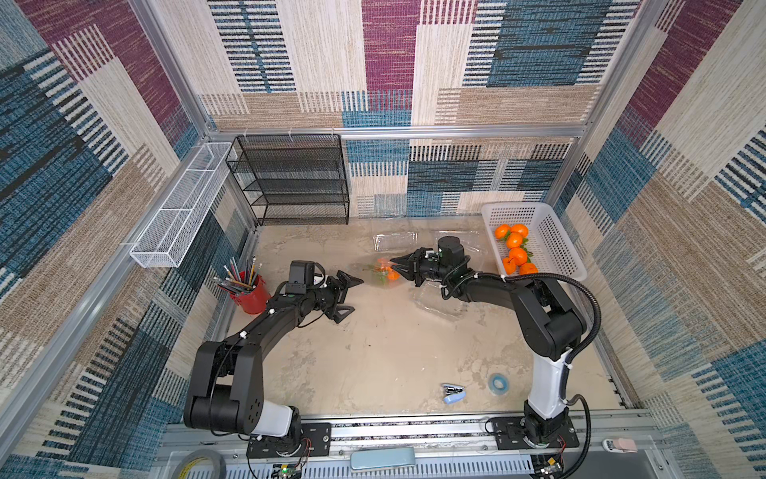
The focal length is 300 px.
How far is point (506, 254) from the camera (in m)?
1.097
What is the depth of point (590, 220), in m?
0.982
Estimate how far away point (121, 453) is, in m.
0.643
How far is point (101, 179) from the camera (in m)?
0.604
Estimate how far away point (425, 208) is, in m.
1.242
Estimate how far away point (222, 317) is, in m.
1.020
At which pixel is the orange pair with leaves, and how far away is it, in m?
(503, 231), 1.109 m
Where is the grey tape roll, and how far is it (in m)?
(195, 455), 0.708 m
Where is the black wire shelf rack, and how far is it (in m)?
(289, 180), 1.125 m
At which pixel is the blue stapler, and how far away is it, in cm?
(453, 394), 79.9 cm
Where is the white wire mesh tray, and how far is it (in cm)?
(166, 240), 71.7 cm
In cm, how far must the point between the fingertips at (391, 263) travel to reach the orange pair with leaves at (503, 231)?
46.8
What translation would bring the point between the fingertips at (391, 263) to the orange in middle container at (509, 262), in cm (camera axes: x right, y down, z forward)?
40.3, 0.4, 10.9
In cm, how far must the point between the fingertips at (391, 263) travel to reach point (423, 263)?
11.1
